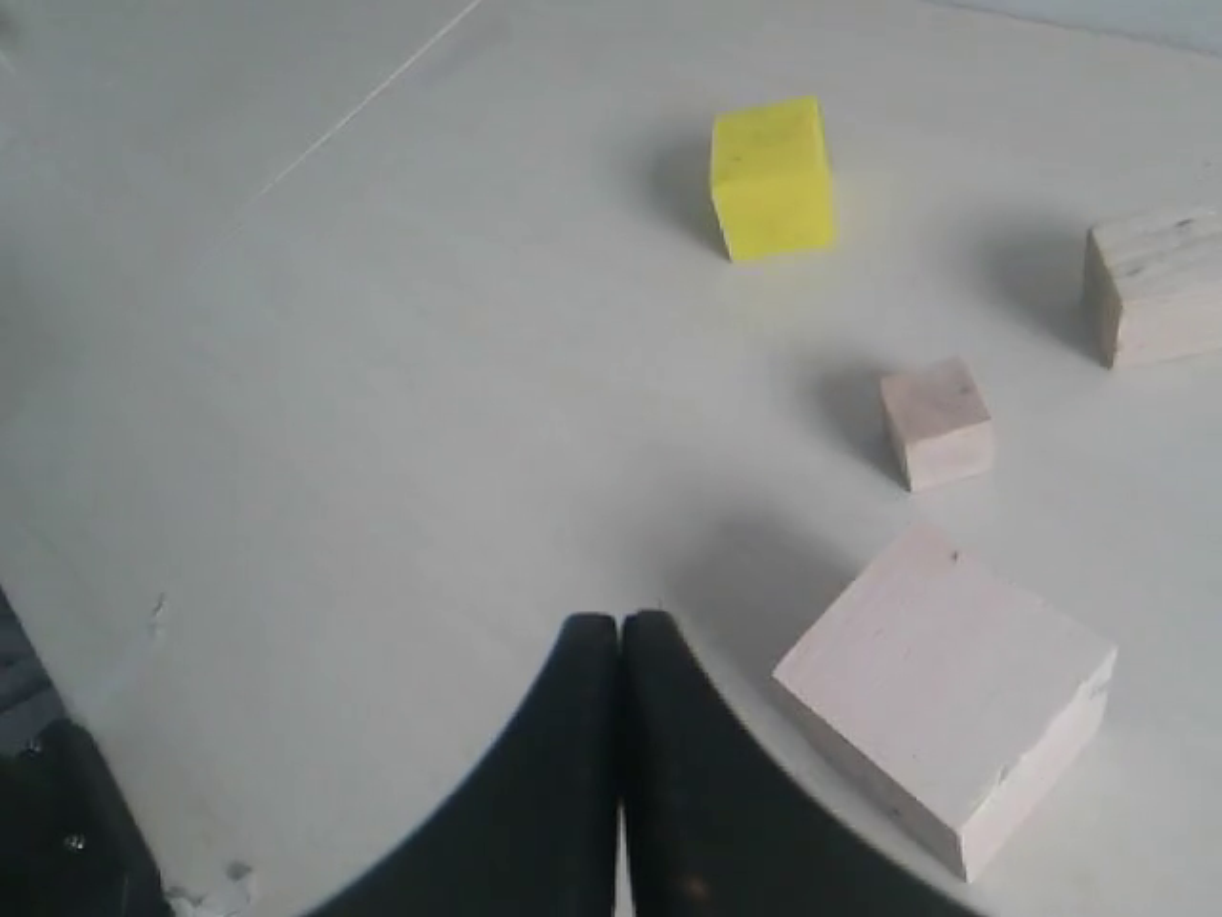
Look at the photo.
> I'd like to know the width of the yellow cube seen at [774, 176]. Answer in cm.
My estimate is 6.6 cm.
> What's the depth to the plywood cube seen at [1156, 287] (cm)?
41.3 cm from the camera.
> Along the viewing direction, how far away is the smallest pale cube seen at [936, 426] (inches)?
The smallest pale cube seen at [936, 426] sits about 16.5 in away.
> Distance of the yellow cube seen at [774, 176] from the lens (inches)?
Around 20.6 in.
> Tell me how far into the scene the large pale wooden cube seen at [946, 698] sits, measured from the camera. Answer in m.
Roughly 0.314 m.
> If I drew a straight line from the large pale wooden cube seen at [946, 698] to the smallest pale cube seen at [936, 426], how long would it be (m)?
Somewhere around 0.141 m.
